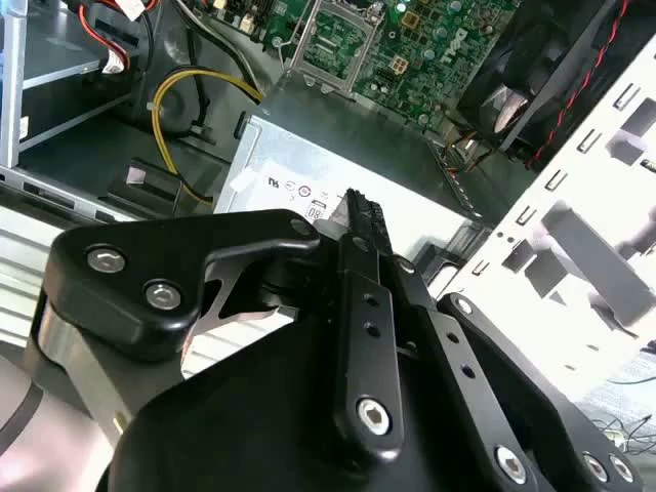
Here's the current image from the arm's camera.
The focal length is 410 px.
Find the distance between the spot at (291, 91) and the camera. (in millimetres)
272 mm

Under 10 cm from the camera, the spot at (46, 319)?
Yes

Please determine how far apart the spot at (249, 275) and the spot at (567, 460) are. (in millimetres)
82 mm

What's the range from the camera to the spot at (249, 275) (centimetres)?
11.0 cm

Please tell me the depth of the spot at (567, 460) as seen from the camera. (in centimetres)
7.8 cm

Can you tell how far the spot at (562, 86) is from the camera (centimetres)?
18.6 cm

